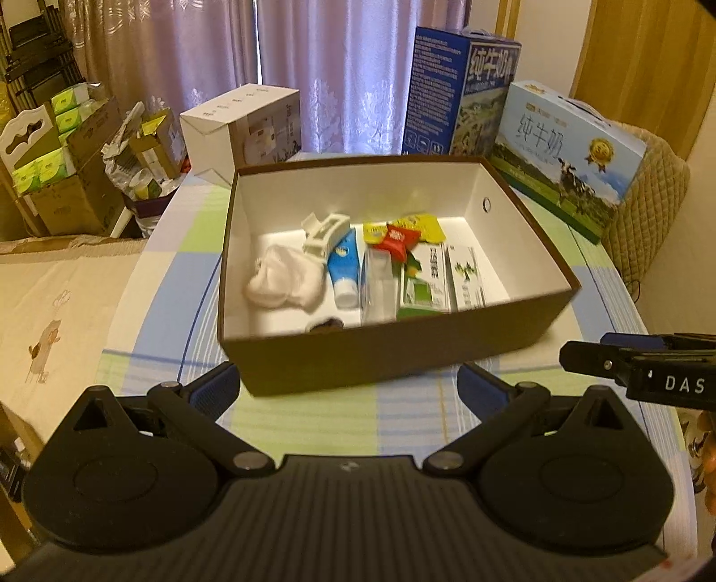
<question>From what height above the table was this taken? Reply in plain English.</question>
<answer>The camera is at 335 mm.</answer>
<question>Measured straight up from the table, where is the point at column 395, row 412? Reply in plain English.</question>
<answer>Its height is 0 mm.</answer>
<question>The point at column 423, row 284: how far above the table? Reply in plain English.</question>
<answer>It's 32 mm up.</answer>
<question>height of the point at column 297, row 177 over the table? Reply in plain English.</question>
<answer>Its height is 95 mm.</answer>
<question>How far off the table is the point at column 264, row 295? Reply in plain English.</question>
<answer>Its height is 38 mm.</answer>
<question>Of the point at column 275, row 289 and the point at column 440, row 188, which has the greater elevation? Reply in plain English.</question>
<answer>The point at column 440, row 188 is higher.</answer>
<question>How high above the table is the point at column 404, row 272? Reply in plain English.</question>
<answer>Its height is 32 mm.</answer>
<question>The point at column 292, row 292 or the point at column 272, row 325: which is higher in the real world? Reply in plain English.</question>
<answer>It's the point at column 292, row 292.</answer>
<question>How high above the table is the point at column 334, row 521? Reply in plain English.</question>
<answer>It's 276 mm up.</answer>
